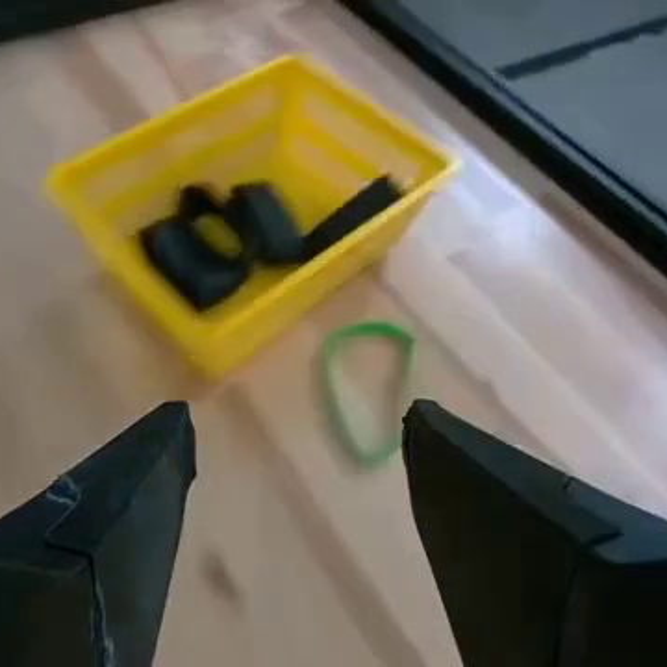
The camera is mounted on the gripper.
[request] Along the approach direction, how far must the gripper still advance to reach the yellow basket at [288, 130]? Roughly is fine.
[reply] 26 cm
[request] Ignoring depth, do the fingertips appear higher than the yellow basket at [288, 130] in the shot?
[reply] no
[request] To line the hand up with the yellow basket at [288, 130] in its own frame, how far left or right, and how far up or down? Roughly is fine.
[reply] 1 cm right and 4 cm up
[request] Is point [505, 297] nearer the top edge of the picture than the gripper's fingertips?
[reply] yes
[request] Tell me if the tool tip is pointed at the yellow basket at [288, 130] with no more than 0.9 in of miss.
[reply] no
